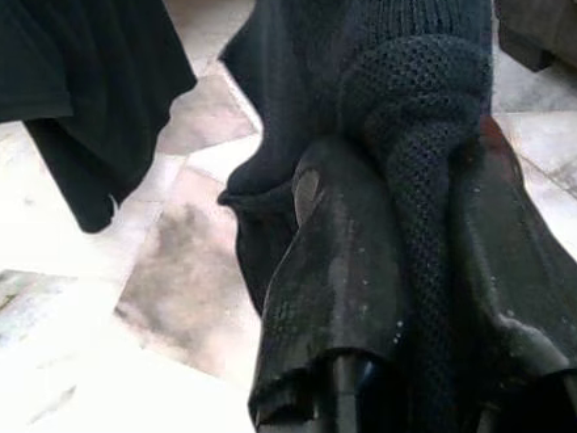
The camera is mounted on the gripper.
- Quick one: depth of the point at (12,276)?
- 99.3 centimeters
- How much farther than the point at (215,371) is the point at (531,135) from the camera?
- 20.3 centimeters
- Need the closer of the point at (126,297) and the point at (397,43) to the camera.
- the point at (397,43)
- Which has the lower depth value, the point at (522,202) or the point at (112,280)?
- the point at (522,202)
